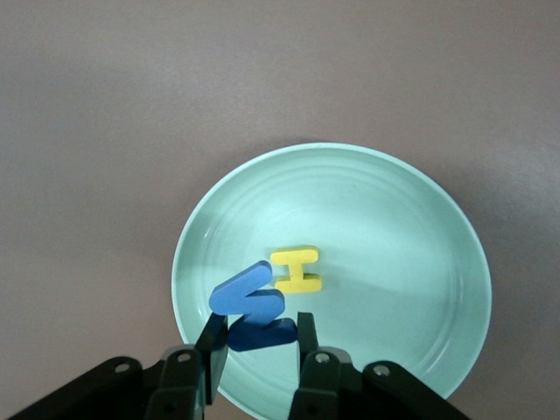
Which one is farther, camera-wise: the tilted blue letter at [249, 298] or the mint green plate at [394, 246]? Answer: The mint green plate lies farther out.
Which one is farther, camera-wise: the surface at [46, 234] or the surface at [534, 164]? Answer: The surface at [46, 234] lies farther out.
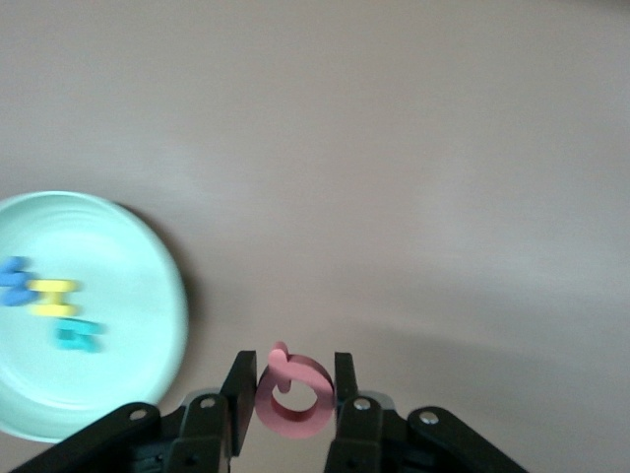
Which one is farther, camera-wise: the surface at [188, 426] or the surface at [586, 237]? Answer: The surface at [586, 237] lies farther out.
